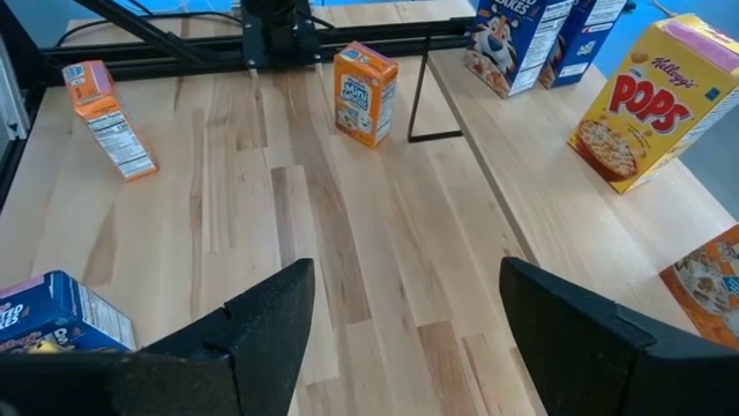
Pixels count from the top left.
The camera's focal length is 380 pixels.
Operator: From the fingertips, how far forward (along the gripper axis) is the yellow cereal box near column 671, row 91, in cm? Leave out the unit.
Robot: 18.7
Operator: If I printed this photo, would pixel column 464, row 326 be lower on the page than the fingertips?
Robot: yes
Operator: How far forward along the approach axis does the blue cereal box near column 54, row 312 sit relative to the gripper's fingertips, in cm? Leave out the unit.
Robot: 12.7
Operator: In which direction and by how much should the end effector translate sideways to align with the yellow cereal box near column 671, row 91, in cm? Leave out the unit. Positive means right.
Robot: +20.4
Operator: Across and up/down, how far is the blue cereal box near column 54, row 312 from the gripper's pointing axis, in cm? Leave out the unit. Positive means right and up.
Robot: [-24.3, -10.8]
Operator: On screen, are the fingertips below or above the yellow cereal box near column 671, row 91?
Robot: below
